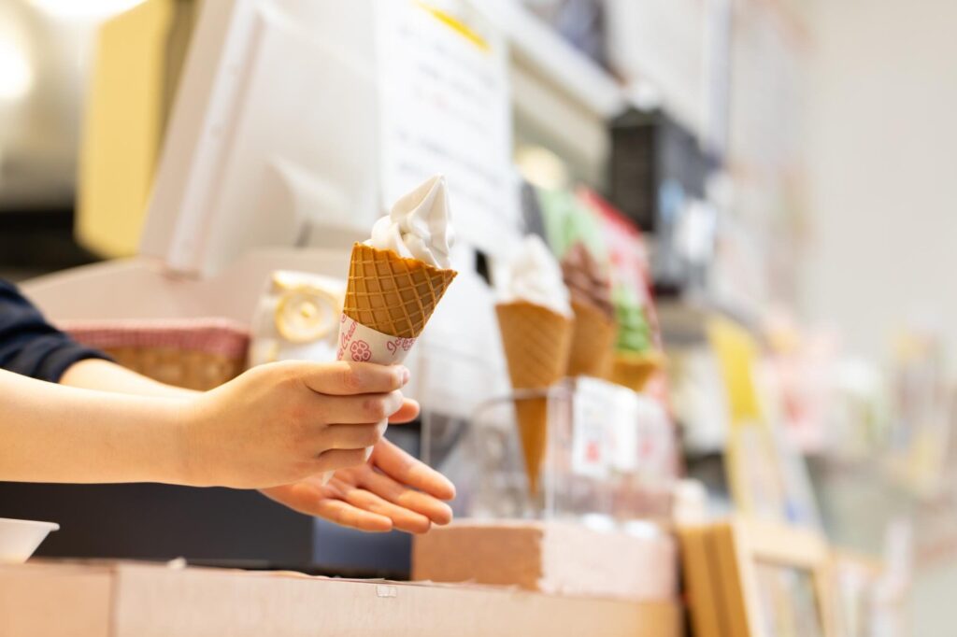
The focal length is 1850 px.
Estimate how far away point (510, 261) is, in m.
1.600
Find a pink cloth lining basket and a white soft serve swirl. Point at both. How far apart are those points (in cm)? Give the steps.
Pink cloth lining basket: pixel (170, 347), depth ≈ 144.0 cm
White soft serve swirl: pixel (419, 225), depth ≈ 108.8 cm
Offset in the image plane ≈ 21.9 cm
Depth offset = 144.0 - 108.8 = 35.2 cm
Distance = sqrt(offset in the image plane^2 + depth offset^2) = sqrt(21.9^2 + 35.2^2) = 41.5 cm
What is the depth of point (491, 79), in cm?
173.1
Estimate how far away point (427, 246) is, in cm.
109.0
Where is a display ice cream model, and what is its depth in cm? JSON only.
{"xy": [534, 342], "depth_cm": 155.2}
